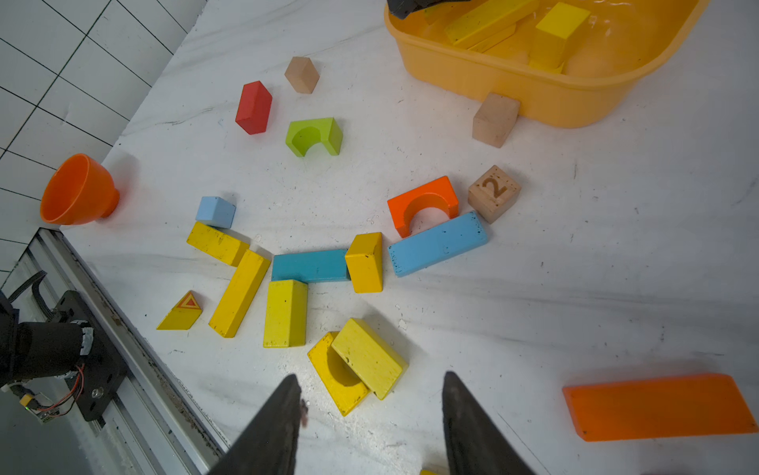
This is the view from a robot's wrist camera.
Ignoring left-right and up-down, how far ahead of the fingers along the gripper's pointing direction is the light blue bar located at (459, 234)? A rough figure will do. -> 15 centimetres
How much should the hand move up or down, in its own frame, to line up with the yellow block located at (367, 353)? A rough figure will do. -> down 9 centimetres
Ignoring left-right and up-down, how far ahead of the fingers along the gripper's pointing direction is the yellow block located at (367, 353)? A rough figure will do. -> 10 centimetres
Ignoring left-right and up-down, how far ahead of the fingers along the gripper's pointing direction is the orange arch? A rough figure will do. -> 17 centimetres
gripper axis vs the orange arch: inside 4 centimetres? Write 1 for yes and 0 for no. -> 0
